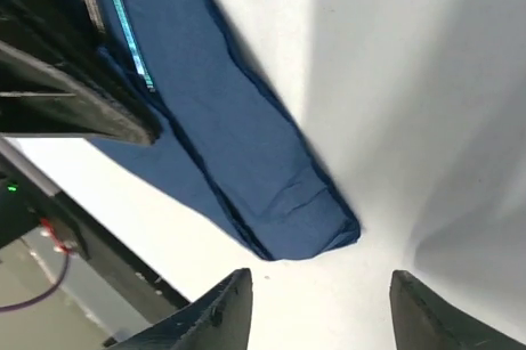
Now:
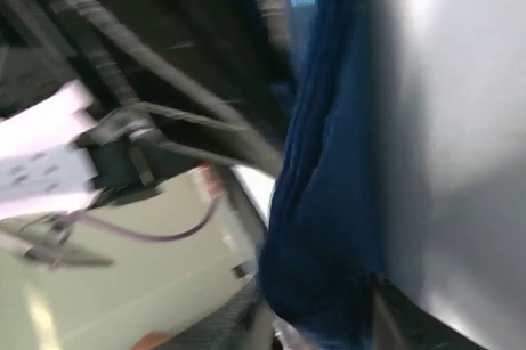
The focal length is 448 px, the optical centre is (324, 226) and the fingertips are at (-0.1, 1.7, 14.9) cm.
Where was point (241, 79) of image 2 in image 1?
[62, 47]
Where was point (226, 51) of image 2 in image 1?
[43, 25]
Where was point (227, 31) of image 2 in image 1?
[40, 8]
